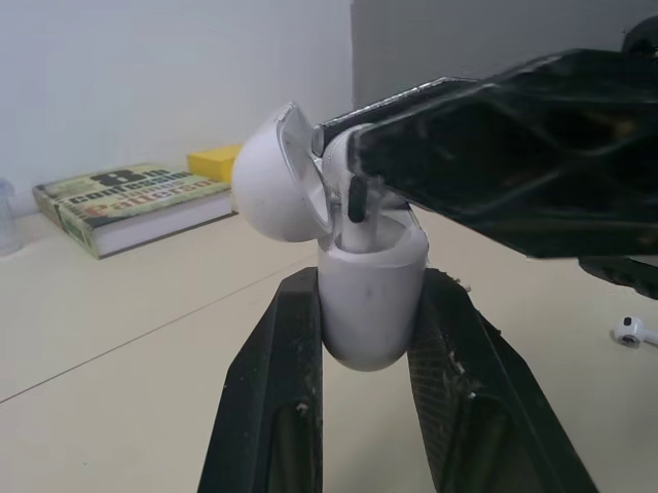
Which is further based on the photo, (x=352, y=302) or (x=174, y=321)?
(x=174, y=321)

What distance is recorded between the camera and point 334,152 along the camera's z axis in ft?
0.211

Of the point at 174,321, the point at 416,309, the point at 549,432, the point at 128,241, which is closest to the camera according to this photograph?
the point at 549,432

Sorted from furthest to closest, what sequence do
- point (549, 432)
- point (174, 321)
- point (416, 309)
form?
point (174, 321)
point (416, 309)
point (549, 432)

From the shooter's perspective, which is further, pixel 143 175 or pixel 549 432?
pixel 143 175

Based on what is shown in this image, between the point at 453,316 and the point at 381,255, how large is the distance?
1.6 cm

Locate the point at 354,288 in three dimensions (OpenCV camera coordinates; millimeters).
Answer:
(4, 7, 72)

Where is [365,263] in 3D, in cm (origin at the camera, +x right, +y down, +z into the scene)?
(0.6, 0.3, 6.9)

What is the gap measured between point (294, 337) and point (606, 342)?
0.246 metres

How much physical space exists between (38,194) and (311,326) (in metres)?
0.581

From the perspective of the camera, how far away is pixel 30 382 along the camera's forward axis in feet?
0.755

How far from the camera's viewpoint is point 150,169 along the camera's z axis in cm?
59.0

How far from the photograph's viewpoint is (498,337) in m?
0.067

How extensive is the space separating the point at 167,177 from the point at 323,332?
526mm

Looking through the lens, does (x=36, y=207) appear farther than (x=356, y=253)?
Yes

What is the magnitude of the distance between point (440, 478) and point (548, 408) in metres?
0.022

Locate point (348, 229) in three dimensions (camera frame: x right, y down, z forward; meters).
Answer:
(0.003, -0.003, 0.068)

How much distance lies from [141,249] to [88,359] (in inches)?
7.16

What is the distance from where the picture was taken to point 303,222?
0.218 feet

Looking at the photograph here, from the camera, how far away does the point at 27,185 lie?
0.524 metres

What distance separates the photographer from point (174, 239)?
433 mm

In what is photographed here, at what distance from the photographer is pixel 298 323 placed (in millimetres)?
69

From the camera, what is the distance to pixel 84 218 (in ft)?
1.343
